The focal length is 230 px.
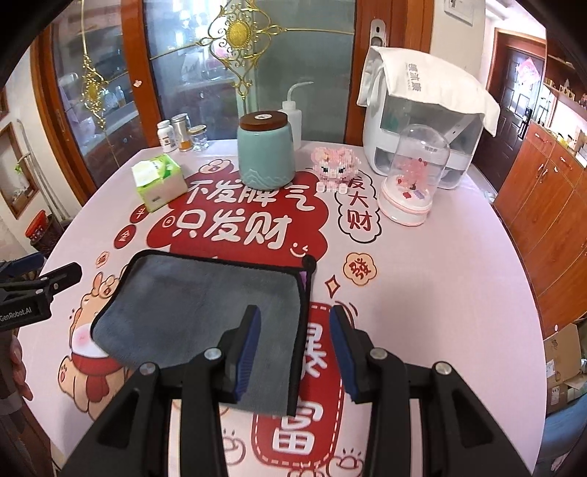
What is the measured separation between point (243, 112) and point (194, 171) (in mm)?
252

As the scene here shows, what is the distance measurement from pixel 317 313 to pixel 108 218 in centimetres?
51.4

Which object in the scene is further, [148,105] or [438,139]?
[148,105]

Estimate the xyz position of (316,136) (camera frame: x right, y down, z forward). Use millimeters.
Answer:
(66, -351, 617)

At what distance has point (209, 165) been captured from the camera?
505 mm

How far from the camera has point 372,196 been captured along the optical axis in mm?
422

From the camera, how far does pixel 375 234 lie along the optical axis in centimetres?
35.8

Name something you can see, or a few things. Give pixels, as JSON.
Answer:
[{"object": "cloth", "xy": [422, 76]}, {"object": "glass dome ornament", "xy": [412, 176]}]

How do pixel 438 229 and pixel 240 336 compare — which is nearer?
pixel 240 336

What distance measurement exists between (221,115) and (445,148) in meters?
0.61

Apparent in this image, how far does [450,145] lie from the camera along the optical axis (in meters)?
0.36

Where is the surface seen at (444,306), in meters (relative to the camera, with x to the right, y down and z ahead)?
(0.222, 0.080, 0.272)

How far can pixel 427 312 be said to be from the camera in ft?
0.88

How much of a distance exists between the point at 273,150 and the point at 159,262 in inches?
10.45

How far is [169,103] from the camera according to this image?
1.736ft

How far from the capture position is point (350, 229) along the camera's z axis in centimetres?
36.3

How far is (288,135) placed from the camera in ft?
1.19
